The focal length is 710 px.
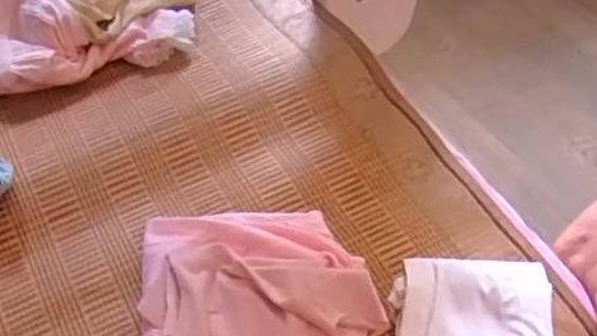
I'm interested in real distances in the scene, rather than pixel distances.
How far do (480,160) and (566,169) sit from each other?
5.52 inches

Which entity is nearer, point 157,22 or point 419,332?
point 419,332

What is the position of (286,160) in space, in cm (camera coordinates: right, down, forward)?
(-1.1, -0.6, 61.7)

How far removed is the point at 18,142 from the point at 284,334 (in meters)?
0.300

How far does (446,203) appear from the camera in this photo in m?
0.597

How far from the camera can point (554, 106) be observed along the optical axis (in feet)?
4.504

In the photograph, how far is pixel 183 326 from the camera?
1.585ft

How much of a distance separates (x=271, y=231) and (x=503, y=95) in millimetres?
932

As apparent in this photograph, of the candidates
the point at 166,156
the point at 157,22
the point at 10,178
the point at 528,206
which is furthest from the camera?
the point at 528,206

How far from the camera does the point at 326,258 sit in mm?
532

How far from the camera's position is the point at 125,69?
68.0 centimetres

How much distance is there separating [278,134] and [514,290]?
0.238 meters

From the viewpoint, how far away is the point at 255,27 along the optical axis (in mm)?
719

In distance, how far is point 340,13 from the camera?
748mm

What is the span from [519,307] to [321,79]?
275mm

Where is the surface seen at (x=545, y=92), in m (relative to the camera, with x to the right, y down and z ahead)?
(0.455, -0.138, 1.391)

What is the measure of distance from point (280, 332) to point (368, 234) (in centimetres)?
13.1

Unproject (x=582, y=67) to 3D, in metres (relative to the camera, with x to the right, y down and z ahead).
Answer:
(0.538, -0.191, 1.439)

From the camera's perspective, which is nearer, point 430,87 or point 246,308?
point 246,308

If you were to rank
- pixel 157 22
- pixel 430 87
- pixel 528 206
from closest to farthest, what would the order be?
pixel 157 22
pixel 528 206
pixel 430 87

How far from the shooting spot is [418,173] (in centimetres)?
61.5

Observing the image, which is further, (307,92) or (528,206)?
(528,206)

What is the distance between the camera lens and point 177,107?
24.99 inches
